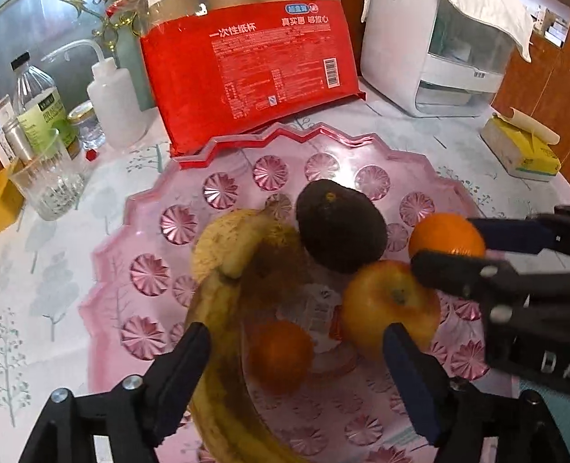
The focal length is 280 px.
Question: If I'm looking through this camera, how far away is the white appliance near (x=435, y=40) (cm)? Number only.
Answer: 26.3

Question: i need the depth for the small orange near (x=280, y=355)
[cm] Number only.
Answer: 13.7

Question: Depth-wise, how much farther is the dark avocado near (x=341, y=230) than the banana near (x=246, y=404) (cm)? Number only.
Answer: 4.9

Question: How far does the apple near (x=386, y=300) lie from the point of view of this shot (cm)? Number only.
Answer: 13.9

